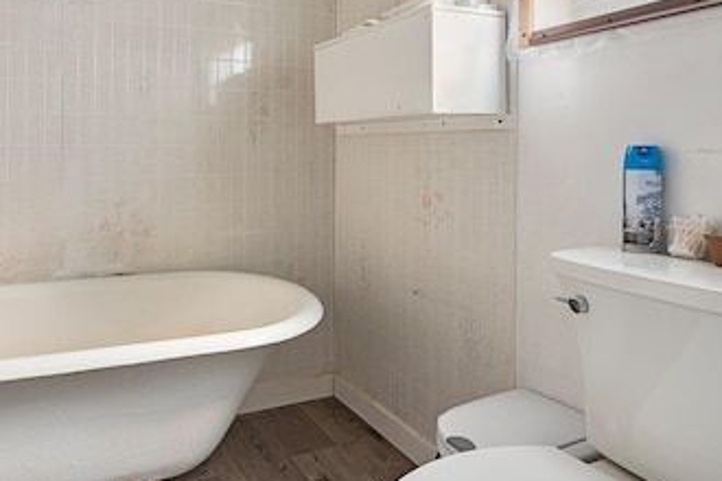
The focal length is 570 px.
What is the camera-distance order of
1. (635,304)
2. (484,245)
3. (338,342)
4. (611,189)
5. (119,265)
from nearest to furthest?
(635,304) → (611,189) → (484,245) → (119,265) → (338,342)

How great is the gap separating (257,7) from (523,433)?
1.77m

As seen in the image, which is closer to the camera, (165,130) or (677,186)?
(677,186)

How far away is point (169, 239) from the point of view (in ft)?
7.11

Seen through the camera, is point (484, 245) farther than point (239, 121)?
No

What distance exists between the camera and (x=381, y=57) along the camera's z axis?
1.68 metres

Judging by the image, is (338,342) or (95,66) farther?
(338,342)

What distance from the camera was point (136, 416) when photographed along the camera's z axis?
141 centimetres

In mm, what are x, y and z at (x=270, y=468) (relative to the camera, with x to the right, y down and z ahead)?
(-323, 744, 2012)

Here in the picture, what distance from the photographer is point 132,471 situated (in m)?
1.47

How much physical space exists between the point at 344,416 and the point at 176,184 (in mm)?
1140

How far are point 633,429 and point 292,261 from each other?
152 centimetres

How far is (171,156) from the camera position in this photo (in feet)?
6.97

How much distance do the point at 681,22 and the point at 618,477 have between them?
887 millimetres

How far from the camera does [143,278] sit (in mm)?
2028

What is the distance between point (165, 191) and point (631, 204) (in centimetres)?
157

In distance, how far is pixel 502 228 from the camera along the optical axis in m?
1.71

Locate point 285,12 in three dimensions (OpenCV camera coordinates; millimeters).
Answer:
(-323, -965, 2264)

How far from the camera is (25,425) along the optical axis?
4.17ft

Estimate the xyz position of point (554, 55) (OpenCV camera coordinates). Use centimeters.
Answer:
(48, -48, 149)

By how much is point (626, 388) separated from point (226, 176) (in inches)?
62.1

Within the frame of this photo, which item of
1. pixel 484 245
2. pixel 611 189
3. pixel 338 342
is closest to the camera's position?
pixel 611 189

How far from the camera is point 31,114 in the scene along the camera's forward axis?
1848 millimetres
